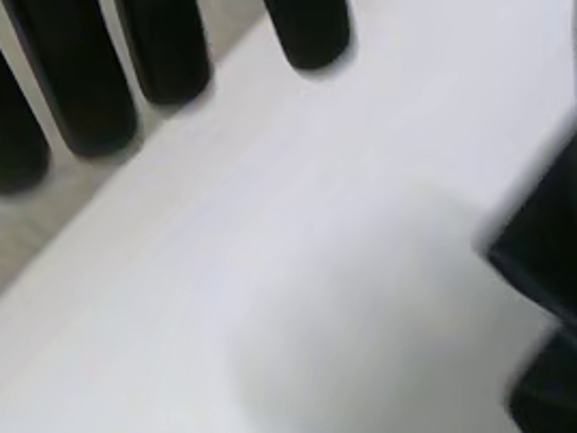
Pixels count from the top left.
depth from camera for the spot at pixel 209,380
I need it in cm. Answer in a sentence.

Relative to the camera, the spot at pixel 209,380 sits at a depth of 33.4 centimetres.

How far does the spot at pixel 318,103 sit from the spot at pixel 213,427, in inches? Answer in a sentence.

The actual distance between the spot at pixel 213,427 and the spot at pixel 318,103 is close to 7.6 inches.

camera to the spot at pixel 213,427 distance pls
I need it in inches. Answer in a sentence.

The depth of the spot at pixel 213,427 is 12.3 inches.

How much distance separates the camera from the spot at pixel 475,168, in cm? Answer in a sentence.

The z-distance from the camera to the spot at pixel 475,168 is 30.1 centimetres.

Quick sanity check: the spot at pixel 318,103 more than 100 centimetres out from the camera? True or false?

False

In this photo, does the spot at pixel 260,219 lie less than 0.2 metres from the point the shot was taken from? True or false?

False

